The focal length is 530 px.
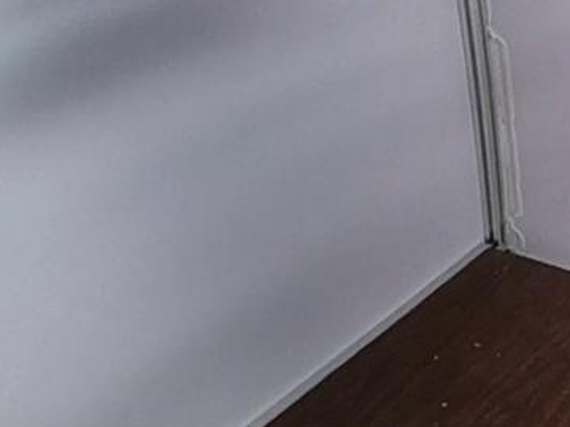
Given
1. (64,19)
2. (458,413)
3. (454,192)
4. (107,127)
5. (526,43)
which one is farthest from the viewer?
(454,192)

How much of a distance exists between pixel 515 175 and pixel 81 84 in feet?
2.23

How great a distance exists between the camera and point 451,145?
80.6 cm

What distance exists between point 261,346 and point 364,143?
296 mm

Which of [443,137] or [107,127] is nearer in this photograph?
[107,127]

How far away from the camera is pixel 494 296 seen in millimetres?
735

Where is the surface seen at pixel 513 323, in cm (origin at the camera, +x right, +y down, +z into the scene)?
(31.1, 14.7, 67.1)

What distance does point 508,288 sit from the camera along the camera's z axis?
744mm

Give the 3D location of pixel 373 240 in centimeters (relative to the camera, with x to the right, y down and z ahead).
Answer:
(12.4, 3.8, 74.1)

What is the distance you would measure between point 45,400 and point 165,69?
36.2 centimetres

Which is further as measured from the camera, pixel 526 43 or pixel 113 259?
pixel 526 43

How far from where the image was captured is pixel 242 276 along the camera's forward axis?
0.63 m

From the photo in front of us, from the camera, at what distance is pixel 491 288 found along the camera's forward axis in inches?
29.81

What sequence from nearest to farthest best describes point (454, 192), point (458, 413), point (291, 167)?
1. point (458, 413)
2. point (291, 167)
3. point (454, 192)

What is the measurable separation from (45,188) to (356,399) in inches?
17.15

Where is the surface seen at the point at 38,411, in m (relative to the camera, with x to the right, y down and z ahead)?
(-0.269, 0.197, 0.504)

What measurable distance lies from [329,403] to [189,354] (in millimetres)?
187

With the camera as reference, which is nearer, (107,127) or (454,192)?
(107,127)

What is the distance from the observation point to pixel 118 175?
1.730 feet

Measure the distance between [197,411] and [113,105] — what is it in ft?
1.20

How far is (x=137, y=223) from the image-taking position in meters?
0.55

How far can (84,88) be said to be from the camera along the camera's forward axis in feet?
1.61

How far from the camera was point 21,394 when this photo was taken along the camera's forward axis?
491 millimetres
